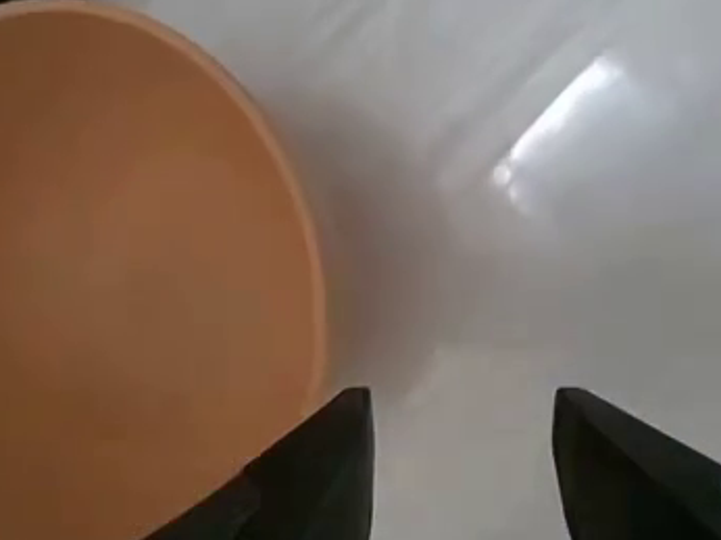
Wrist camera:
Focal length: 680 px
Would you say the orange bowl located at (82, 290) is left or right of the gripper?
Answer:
Left
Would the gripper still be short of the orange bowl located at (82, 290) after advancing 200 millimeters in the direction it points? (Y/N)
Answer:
N
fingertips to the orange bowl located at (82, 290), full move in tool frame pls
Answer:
Left: 127 millimeters, down: 24 millimeters, forward: 136 millimeters
